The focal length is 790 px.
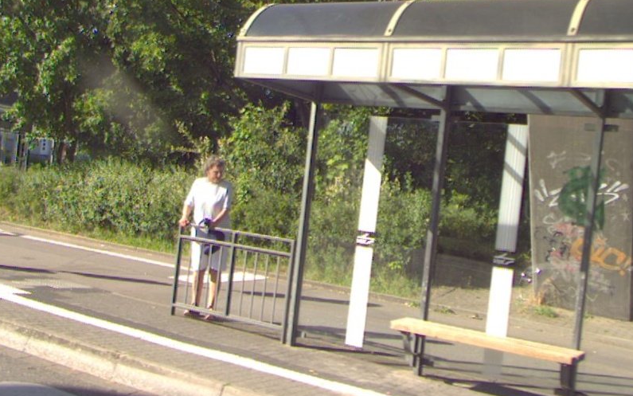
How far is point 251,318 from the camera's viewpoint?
8630 millimetres

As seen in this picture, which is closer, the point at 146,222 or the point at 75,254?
the point at 75,254

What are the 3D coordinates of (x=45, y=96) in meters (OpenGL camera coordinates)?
(-5.82, 2.10, -16.79)

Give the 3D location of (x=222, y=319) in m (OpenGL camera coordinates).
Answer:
(-1.01, -1.25, -8.37)

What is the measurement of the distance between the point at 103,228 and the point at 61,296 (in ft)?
26.3

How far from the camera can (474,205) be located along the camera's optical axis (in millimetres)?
15553

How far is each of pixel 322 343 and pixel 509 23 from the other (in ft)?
12.2

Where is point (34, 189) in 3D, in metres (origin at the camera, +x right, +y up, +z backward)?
(-6.21, 0.18, -17.17)

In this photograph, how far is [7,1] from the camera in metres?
17.4

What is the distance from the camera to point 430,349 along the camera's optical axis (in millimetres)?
8374

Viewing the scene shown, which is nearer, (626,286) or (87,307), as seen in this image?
(87,307)

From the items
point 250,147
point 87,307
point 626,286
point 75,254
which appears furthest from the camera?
point 250,147

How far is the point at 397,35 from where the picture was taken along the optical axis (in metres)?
5.64

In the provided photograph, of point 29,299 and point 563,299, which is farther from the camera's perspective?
point 563,299

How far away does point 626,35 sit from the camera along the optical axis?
4.88m

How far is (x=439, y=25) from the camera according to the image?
5634mm

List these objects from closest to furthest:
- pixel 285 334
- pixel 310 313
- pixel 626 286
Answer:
pixel 285 334, pixel 310 313, pixel 626 286

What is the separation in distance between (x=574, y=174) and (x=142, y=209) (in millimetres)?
8468

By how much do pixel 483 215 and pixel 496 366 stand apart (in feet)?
26.3

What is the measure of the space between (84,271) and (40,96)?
26.0 feet

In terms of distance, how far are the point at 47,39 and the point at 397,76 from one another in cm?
1253

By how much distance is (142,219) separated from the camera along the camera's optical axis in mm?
15621

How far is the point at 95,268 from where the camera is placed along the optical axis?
11583 mm
